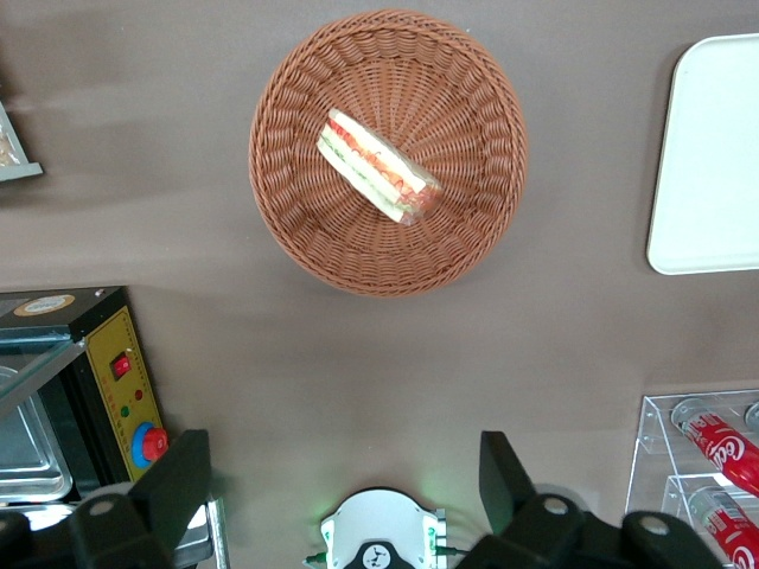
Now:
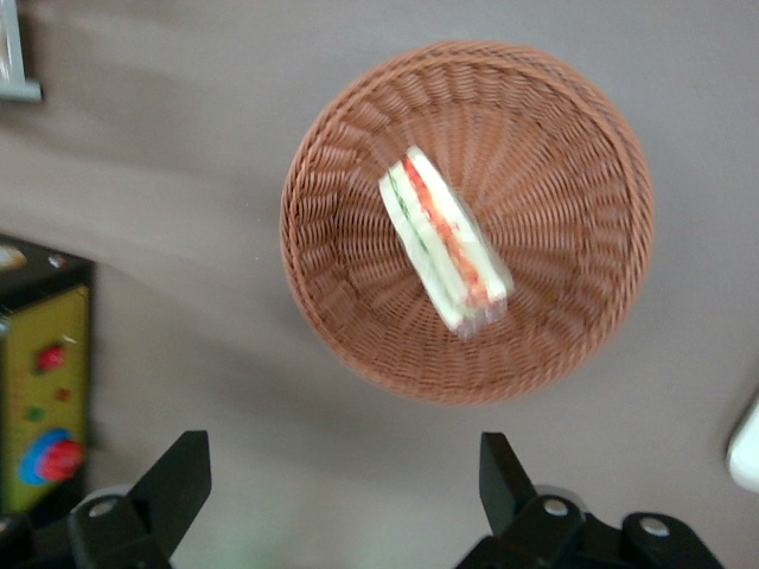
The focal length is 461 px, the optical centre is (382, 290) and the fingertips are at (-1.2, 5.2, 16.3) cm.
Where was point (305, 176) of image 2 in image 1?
[261, 158]
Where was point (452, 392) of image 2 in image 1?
[425, 279]
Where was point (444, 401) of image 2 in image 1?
[422, 288]
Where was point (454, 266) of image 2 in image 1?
[386, 179]
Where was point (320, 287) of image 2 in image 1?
[302, 238]
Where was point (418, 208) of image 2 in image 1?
[349, 151]
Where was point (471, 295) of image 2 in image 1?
[403, 194]
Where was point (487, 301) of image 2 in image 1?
[415, 194]
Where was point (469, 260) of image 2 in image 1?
[394, 171]
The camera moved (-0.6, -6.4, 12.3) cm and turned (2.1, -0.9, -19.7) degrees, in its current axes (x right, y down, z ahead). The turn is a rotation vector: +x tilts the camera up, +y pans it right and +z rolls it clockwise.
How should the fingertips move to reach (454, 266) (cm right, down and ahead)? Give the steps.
Match in image 1: (386, 179)
Lens distortion: small
Corrected for the turn = (386, 179) rotated by (-2.1, 0.9, 19.7) degrees = (427, 205)
Disparity in y = 205 - 266 = -61 px
Pixels from centre = 205 - 290 = -85 px
Depth = (focal length * move down - pixels from centre * move ahead) / disparity = (461 * (-6.4) - (-85) * 12.3) / (-61) = (-2950.4 - (-1045.5)) / (-61) = -1904.9 / (-61) = 31.2 cm
Right of the camera = (x - centre x) * depth / focal length = (454 - 382) * 31.2 / 461 = 4.9 cm
Down from the camera = (y - centre y) * depth / focal length = (266 - 290) * 31.2 / 461 = -1.6 cm
Offset = (right, down, depth) - fingertips = (4.9, -1.6, 31.2) - (-1.2, 5.2, 16.3) = (6.1, -6.8, 14.9) cm
Between the fingers? no
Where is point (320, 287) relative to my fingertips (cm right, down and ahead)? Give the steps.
Match in image 1: (302, 238)
Lens distortion: small
Corrected for the turn = (302, 238) rotated by (-2.1, 0.9, 19.7) degrees = (329, 232)
Disparity in y = 232 - 287 = -55 px
Pixels from centre = 232 - 290 = -58 px
Depth = (focal length * move down - pixels from centre * move ahead) / disparity = (461 * (-6.4) - (-58) * 12.3) / (-55) = (-2950.4 - (-713.4)) / (-55) = -2237 / (-55) = 40.7 cm
Right of the camera = (x - centre x) * depth / focal length = (320 - 382) * 40.7 / 461 = -5.5 cm
Down from the camera = (y - centre y) * depth / focal length = (287 - 290) * 40.7 / 461 = -0.3 cm
Offset = (right, down, depth) - fingertips = (-5.5, -0.3, 40.7) - (-1.2, 5.2, 16.3) = (-4.3, -5.5, 24.4) cm
Between the fingers? no
